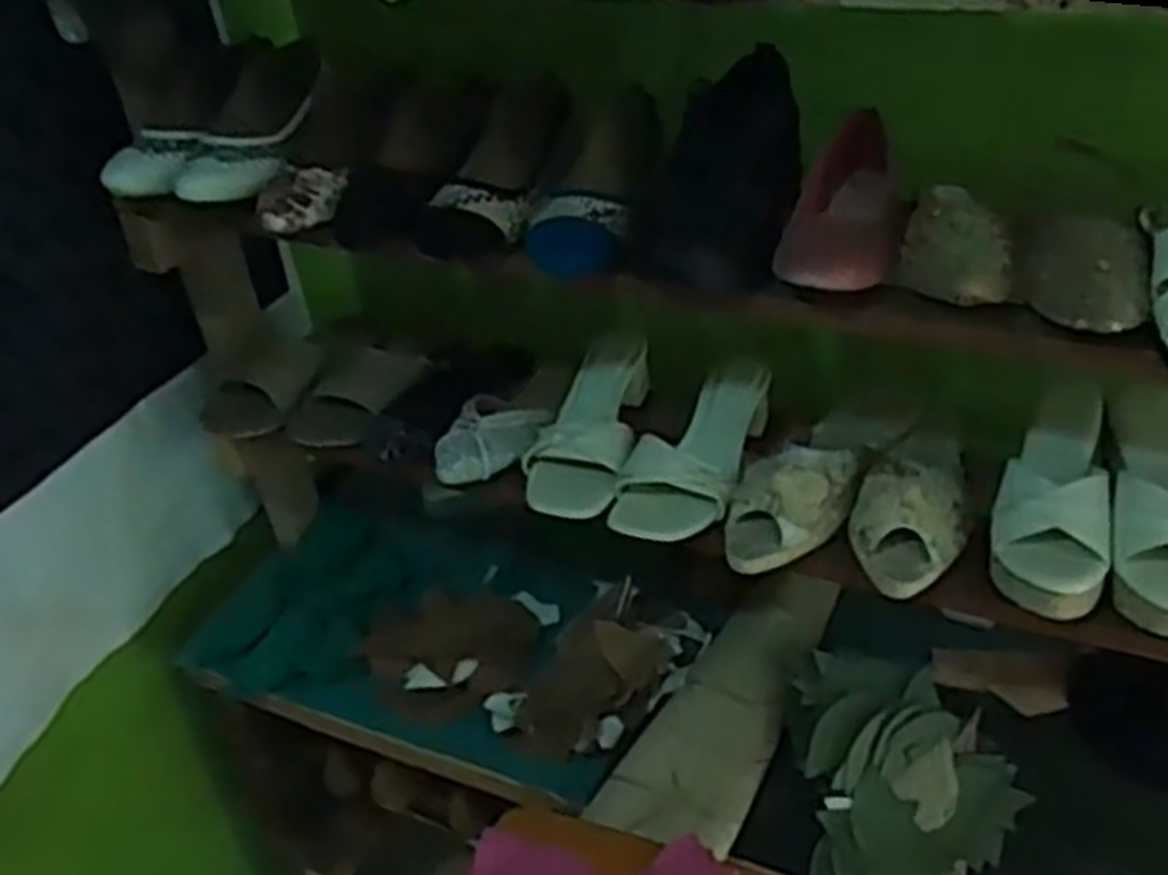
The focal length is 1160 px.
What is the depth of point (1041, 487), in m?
0.881
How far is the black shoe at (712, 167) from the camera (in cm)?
87.1
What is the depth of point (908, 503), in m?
0.924
